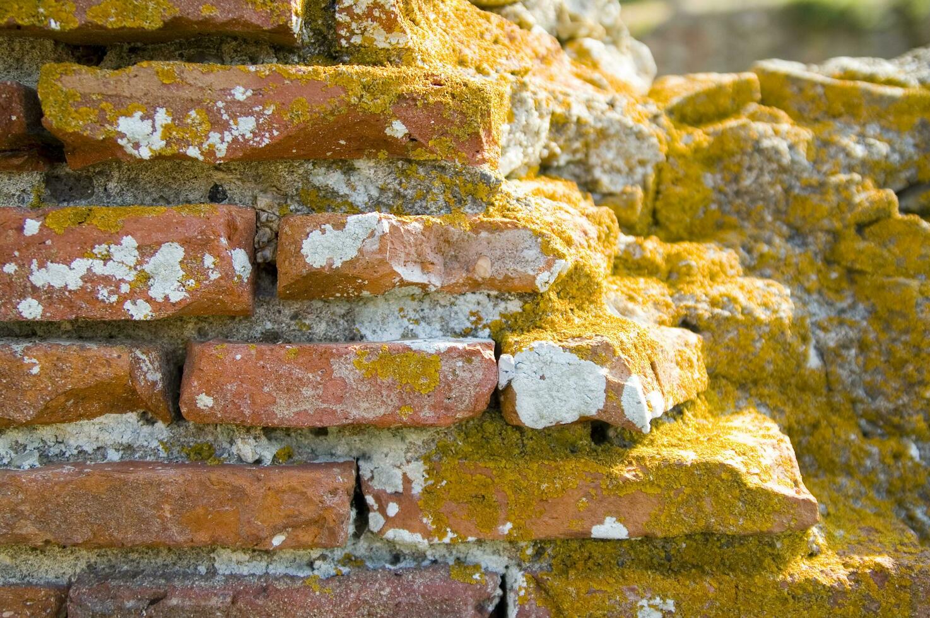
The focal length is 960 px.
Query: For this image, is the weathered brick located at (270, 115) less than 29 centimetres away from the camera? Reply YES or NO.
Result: NO
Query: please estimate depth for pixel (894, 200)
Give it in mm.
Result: It's 732 millimetres away.
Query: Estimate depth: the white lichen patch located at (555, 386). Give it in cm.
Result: Roughly 59.5 centimetres from the viewpoint.
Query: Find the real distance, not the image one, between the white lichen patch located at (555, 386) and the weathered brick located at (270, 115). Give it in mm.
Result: Approximately 239 millimetres.
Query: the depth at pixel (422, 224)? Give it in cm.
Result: 59.8 centimetres, roughly.
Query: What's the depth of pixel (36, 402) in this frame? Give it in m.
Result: About 0.571 metres from the camera.
